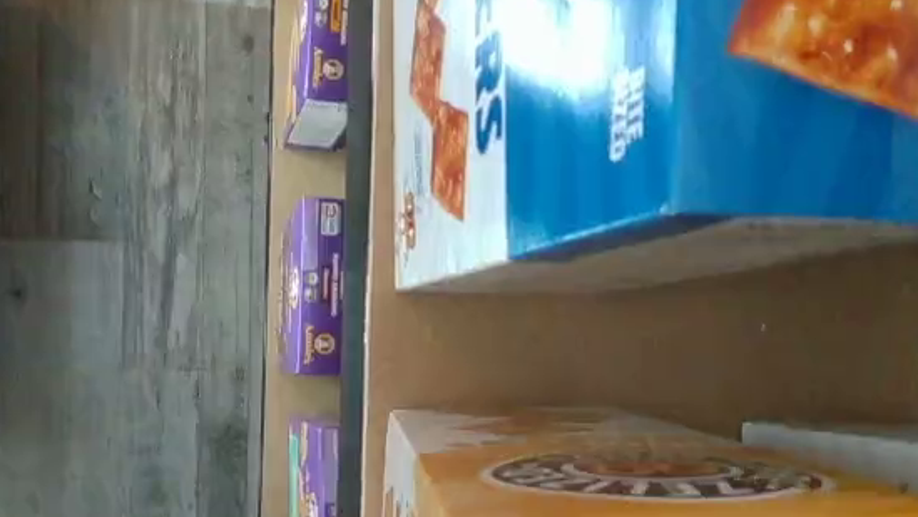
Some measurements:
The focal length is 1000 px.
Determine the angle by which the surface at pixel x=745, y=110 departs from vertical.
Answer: 75°.
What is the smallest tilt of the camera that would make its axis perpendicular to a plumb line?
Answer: 75°.
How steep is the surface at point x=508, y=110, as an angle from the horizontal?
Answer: 89°.
